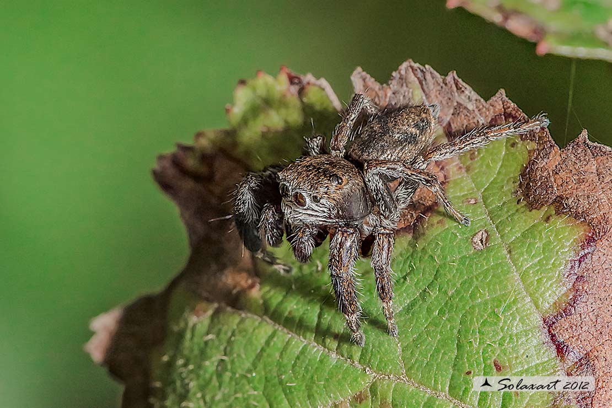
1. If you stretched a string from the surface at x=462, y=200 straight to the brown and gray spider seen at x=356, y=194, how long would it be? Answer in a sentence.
Taking depth into account, the surface at x=462, y=200 and the brown and gray spider seen at x=356, y=194 are 3 millimeters apart.
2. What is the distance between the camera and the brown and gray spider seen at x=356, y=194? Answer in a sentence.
Seen from the camera, the brown and gray spider seen at x=356, y=194 lies at a depth of 26 millimeters.
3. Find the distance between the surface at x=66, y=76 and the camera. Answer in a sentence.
The surface at x=66, y=76 has a depth from the camera of 35 millimeters.
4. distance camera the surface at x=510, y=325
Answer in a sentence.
From the look of it, the surface at x=510, y=325 is 23 millimeters from the camera.
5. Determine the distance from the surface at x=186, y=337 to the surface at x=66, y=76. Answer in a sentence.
The actual distance between the surface at x=186, y=337 and the surface at x=66, y=76 is close to 13 millimeters.
